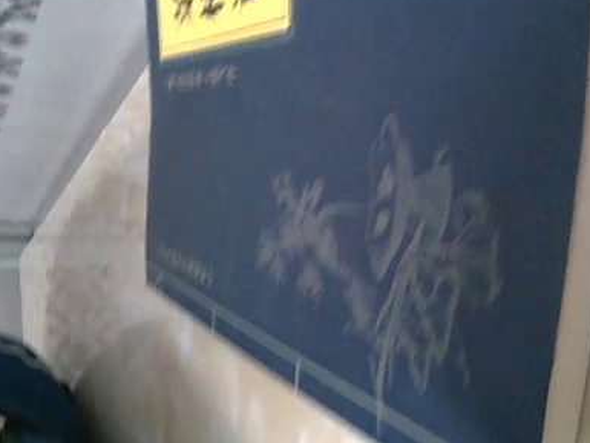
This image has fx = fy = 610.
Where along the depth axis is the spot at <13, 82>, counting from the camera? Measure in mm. 361
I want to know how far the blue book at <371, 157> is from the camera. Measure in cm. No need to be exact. 12
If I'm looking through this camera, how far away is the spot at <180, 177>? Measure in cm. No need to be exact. 21
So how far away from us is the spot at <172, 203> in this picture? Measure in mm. 214
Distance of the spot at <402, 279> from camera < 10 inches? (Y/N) Y
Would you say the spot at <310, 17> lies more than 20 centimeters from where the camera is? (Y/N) N
